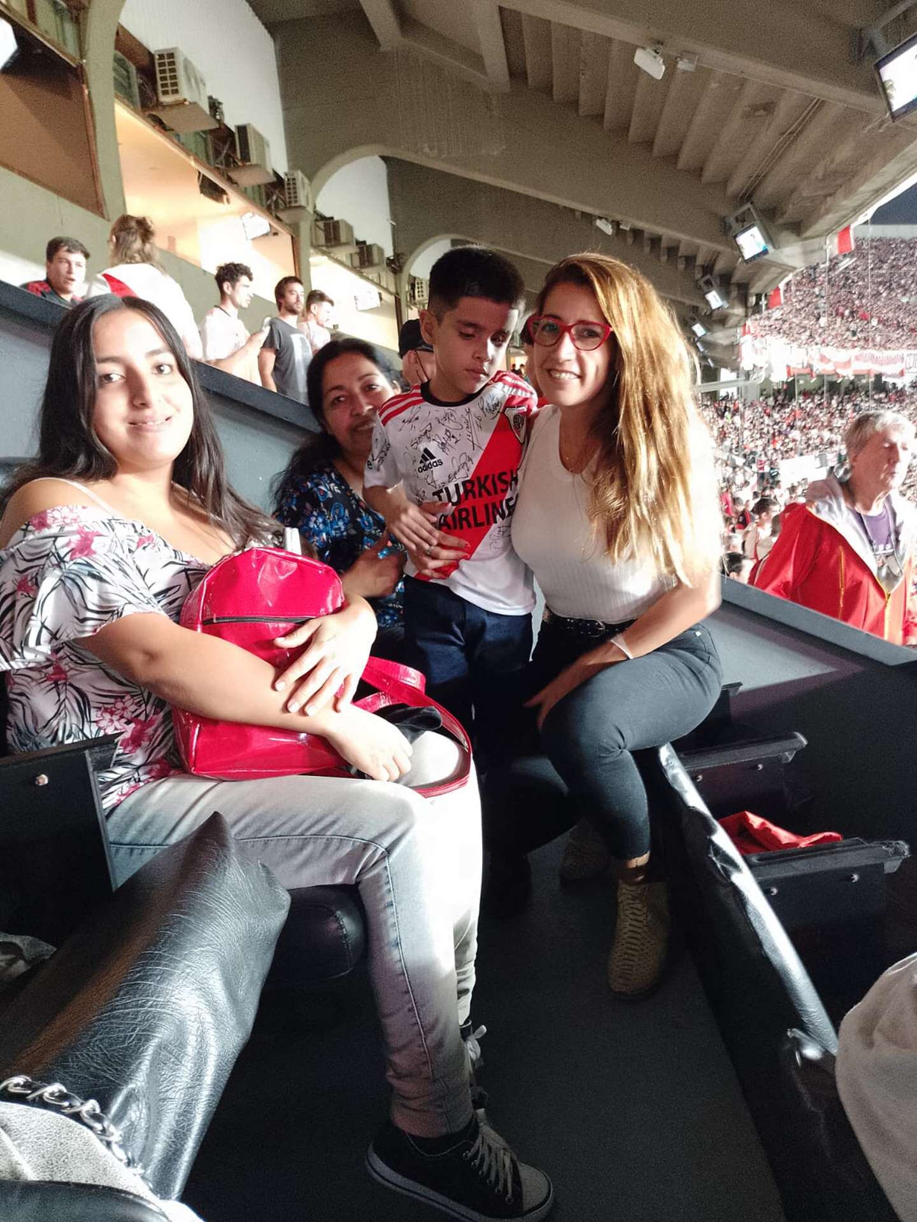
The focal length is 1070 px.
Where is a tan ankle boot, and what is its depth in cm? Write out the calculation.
Location: (639, 939)
Endpoints: (630, 1000), (647, 883)
Size in pixels = sqrt((647 - 630)**2 + (1000 - 883)**2) = 118 px
True size ~ 19.5 cm
Distance = focal length * true size / size in pixels = 1070 * 19.5 / 118 = 176.8 cm
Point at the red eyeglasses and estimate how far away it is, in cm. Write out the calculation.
Location: (575, 330)
Endpoints: (528, 328), (608, 336)
Size in pixels = sqrt((608 - 528)**2 + (336 - 328)**2) = 80 px
True size ~ 12.9 cm
Distance = focal length * true size / size in pixels = 1070 * 12.9 / 80 = 172.5 cm
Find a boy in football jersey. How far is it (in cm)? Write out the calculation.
Location: (462, 491)
Endpoints: (458, 249), (484, 748)
Size in pixels = sqrt((484 - 458)**2 + (748 - 249)**2) = 500 px
True size ~ 88.3 cm
Distance = focal length * true size / size in pixels = 1070 * 88.3 / 500 = 189.0 cm
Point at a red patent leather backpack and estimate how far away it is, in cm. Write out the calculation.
Location: (253, 626)
Endpoints: (209, 572), (425, 794)
Size in pixels = sqrt((425 - 209)**2 + (794 - 572)**2) = 310 px
True size ~ 41.3 cm
Distance = focal length * true size / size in pixels = 1070 * 41.3 / 310 = 142.6 cm
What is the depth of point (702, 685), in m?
1.849
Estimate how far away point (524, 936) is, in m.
1.931
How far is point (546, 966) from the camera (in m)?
1.844
